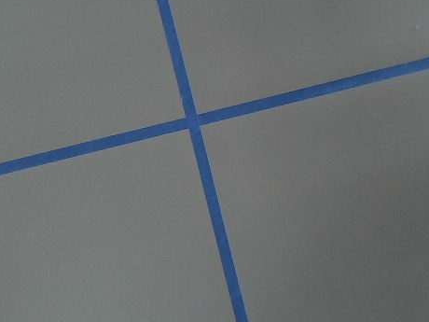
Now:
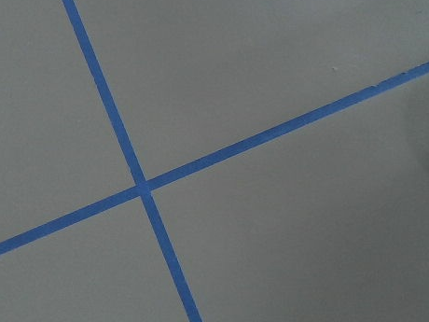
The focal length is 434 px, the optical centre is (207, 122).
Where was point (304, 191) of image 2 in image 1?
[359, 151]
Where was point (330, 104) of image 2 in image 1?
[404, 64]
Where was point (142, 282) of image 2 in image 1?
[179, 215]
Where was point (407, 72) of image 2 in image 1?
out of view
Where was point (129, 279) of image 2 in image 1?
[166, 210]
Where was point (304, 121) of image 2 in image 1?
[373, 78]
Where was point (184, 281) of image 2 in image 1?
[221, 221]
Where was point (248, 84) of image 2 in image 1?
[320, 29]
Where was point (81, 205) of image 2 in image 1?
[127, 129]
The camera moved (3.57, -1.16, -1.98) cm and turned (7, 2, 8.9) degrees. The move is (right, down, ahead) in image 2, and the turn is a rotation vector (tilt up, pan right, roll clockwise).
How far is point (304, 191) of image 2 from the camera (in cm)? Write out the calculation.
Match in image 1: (359, 151)
Lens distortion: small
With the camera's turn undone = (359, 151) rotated by (-7, -2, -8.9) degrees = (351, 181)
Shift in x = 351 - 304 = 47 px
Pixels from centre = 351 - 207 = 144 px
Depth = (focal length * move right - pixels from centre * move ahead) / shift = (434 * 3.57 - 144 * (-1.98)) / 47 = (1549.38 - (-285.12)) / 47 = 1834.5 / 47 = 39.0 cm
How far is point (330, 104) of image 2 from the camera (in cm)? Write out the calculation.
Match in image 1: (404, 64)
Lens distortion: small
With the camera's turn undone = (404, 64) rotated by (-7, -2, -8.9) degrees = (377, 90)
Shift in x = 377 - 330 = 47 px
Pixels from centre = 377 - 207 = 170 px
Depth = (focal length * move right - pixels from centre * move ahead) / shift = (434 * 3.57 - 170 * (-1.98)) / 47 = (1549.38 - (-336.6)) / 47 = 1885.98 / 47 = 40.1 cm
